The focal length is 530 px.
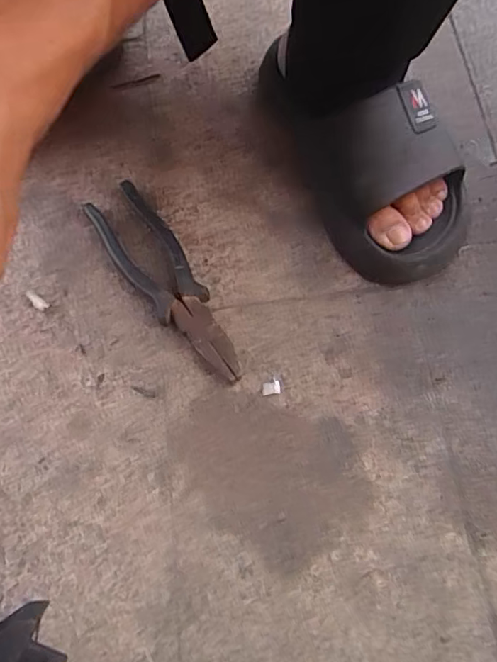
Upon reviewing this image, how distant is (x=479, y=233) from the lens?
44.3 cm

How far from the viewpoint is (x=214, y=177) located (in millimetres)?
471

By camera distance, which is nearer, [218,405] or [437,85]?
[218,405]

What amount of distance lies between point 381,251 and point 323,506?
0.20 meters

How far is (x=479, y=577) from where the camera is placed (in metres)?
0.35

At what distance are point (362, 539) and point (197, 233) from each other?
273 millimetres

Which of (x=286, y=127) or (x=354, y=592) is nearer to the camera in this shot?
(x=354, y=592)

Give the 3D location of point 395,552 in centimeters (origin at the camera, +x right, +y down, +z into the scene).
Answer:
(10.1, 15.2, 35.6)

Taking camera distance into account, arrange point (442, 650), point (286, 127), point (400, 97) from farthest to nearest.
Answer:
point (286, 127) → point (400, 97) → point (442, 650)

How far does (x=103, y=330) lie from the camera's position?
0.42 metres

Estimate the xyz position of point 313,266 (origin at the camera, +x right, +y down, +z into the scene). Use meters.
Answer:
(0.053, -0.054, 0.438)

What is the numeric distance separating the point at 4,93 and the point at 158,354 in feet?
0.82

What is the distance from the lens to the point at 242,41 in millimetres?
523

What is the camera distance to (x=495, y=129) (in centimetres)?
47.1

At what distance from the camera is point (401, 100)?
1.304 ft

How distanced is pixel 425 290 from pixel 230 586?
0.881 feet

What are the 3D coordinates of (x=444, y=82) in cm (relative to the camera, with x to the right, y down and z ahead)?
(18.3, -23.2, 49.6)

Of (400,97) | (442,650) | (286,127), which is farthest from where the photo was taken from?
(286,127)

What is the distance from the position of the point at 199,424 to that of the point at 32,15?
27.5cm

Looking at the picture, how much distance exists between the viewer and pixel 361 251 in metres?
0.42

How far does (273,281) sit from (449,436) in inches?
7.12

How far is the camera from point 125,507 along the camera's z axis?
0.38 m
